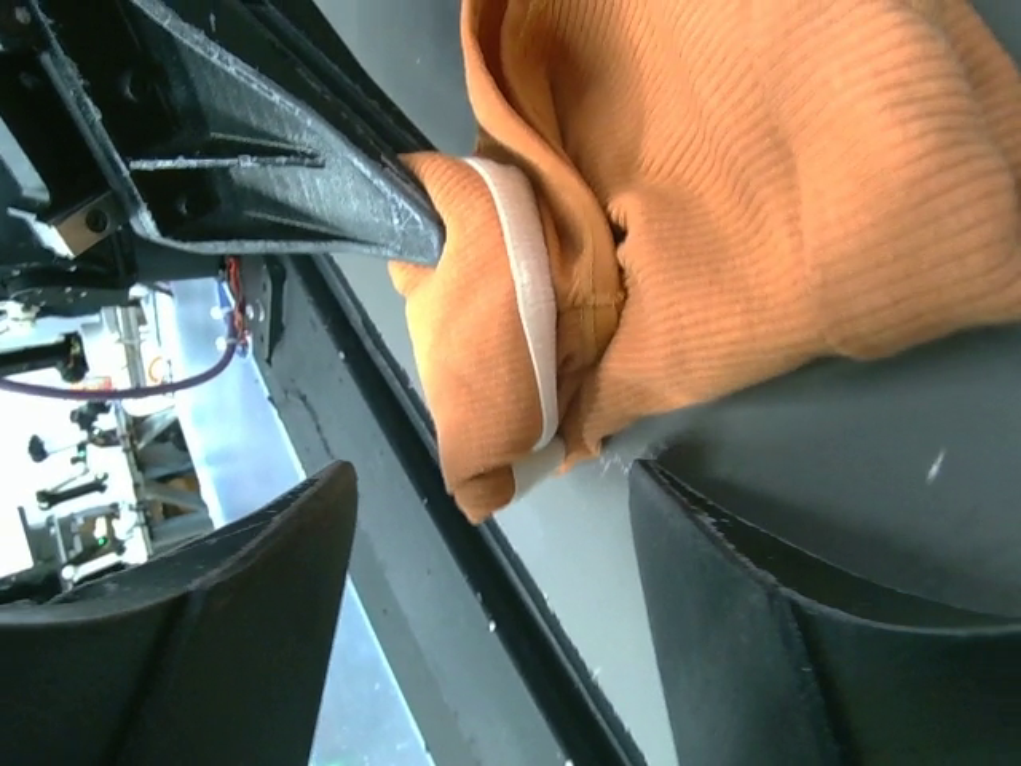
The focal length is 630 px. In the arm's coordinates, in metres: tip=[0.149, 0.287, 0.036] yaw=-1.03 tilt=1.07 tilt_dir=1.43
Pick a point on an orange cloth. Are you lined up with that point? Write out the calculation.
Orange cloth: at (774, 182)
Where the gripper would land if it went straight down: (494, 473)
Gap right in the image ~ 0.057 m
Gap up in the image ~ 0.065 m
Image right, in the arm's axes = (cos(yaw), sin(yaw)) = (cos(-1.03), sin(-1.03)) = (0.515, -0.857)
Image up, in the arm's axes = (-sin(yaw), cos(yaw)) = (0.857, 0.515)
Move = gap right * image right + gap up * image up = 0.057 * (0.515, -0.857) + 0.065 * (0.857, 0.515) = (0.085, -0.015) m
Goal = tip + move = (0.149, 0.287) + (0.085, -0.015) = (0.234, 0.272) m
Length of the move = sqrt(0.085**2 + (-0.015)**2) = 0.086 m
Lined up (within 0.02 m)? 0.086 >= 0.02, so no
